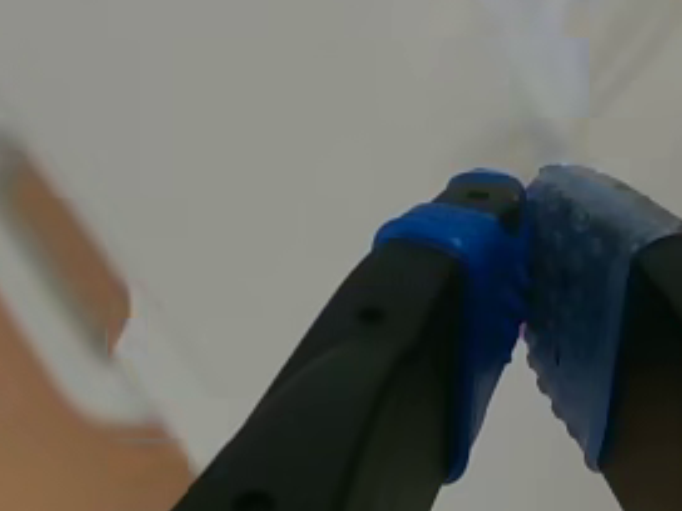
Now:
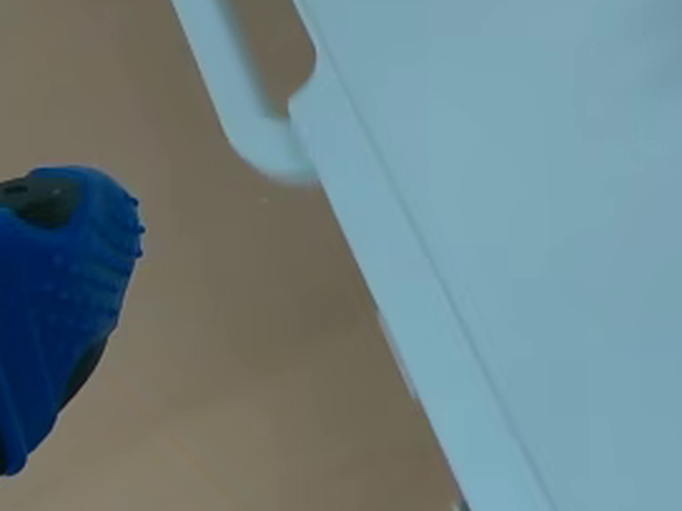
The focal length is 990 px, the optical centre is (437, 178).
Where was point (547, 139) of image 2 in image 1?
hidden
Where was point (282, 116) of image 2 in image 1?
[112, 360]
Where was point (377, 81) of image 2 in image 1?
[195, 307]
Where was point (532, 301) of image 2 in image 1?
hidden
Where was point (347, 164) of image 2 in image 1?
[184, 404]
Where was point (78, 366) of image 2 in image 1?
on the gripper
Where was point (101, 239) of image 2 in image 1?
on the gripper
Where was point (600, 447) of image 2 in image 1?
out of view
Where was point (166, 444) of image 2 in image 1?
out of view
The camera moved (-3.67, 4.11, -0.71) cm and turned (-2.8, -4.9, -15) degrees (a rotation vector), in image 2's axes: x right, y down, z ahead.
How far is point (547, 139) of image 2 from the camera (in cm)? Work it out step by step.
Same point in image 1: hidden, so can't triangulate
Depth by eye: about 30.5 cm
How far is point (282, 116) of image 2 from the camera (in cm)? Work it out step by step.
Same point in image 1: (112, 360)
Lens distortion: small
Without the rotation = (112, 360) rotated by (2.8, 4.9, 15) degrees = (176, 231)
Parallax in y = 231 - 116 = 115 px
Pixels from centre = 231 - 178 = 53 px
Depth = (focal length * move down - pixels from centre * move ahead) / parallax = (990 * 4.11 - 53 * (-0.71)) / 115 = (4068.9 - (-37.63)) / 115 = 4106.53 / 115 = 35.7 cm
